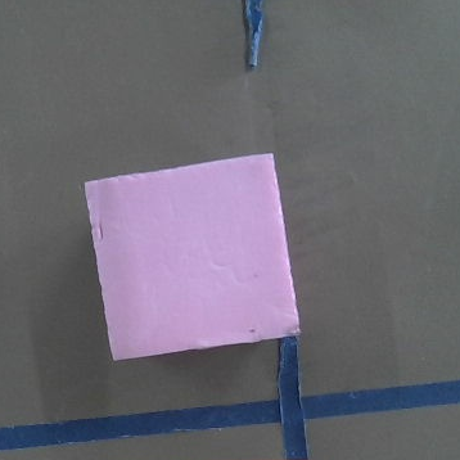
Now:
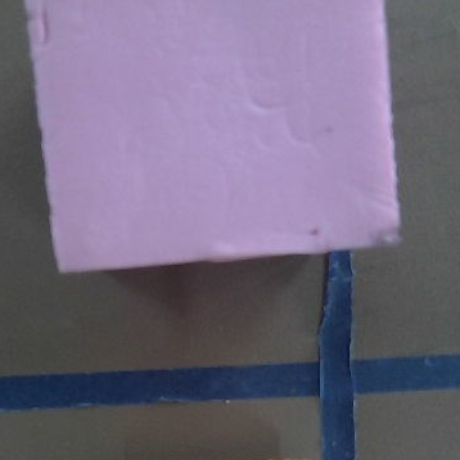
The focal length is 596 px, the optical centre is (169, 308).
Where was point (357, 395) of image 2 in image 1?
[306, 420]
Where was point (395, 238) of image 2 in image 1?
[297, 332]
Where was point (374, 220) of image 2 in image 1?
[285, 322]
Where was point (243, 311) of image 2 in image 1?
[226, 368]
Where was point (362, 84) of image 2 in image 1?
[273, 250]
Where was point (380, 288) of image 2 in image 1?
[316, 348]
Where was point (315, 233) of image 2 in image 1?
[253, 331]
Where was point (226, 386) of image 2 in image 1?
[218, 419]
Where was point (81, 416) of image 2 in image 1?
[123, 444]
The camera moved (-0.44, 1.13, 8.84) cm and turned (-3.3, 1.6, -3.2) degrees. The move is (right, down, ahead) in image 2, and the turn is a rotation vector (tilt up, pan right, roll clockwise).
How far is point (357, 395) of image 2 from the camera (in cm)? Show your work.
Match in image 1: (306, 420)
Lens distortion: small
With the camera's turn undone = (306, 420) rotated by (3.3, -1.6, 3.2) degrees = (282, 391)
Disparity in x = 282 - 357 = -75 px
Pixels from centre = 282 - 169 = 113 px
Depth = (focal length * move right - pixels from centre * move ahead) / disparity = (596 * (-0.44) - 113 * 8.84) / (-75) = (-262.24 - 998.92) / (-75) = -1261.16 / (-75) = 16.8 cm
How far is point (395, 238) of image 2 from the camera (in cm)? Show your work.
Match in image 1: (297, 332)
Lens distortion: small
With the camera's turn undone = (297, 332) rotated by (3.3, -1.6, 3.2) degrees = (279, 304)
Disparity in x = 279 - 395 = -116 px
Pixels from centre = 279 - 169 = 110 px
Depth = (focal length * move right - pixels from centre * move ahead) / disparity = (596 * (-0.44) - 110 * 8.84) / (-116) = (-262.24 - 972.4) / (-116) = -1234.64 / (-116) = 10.6 cm
